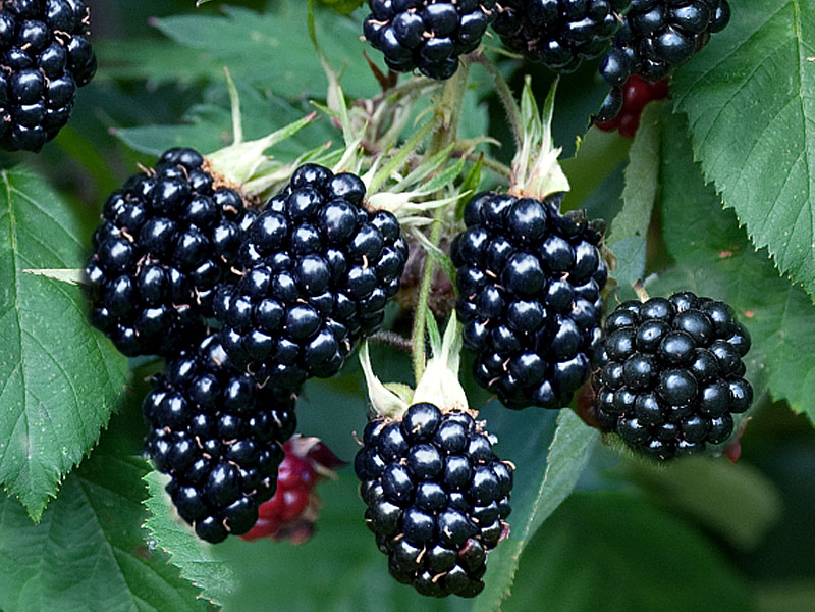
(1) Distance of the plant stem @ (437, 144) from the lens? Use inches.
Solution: Roughly 6.8 inches
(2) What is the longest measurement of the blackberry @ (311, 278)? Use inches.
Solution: Roughly 0.9 inches
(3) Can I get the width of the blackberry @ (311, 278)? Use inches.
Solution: Roughly 0.6 inches
